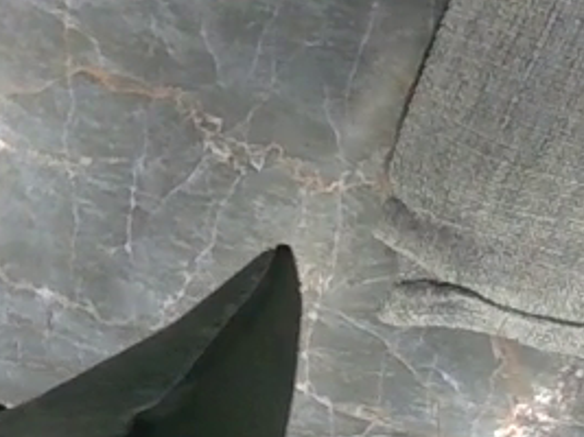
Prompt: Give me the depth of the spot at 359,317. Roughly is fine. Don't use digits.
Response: one hundred ninety-two millimetres

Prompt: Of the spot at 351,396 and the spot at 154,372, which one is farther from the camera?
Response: the spot at 351,396

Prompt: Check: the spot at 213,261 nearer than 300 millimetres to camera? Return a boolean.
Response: true

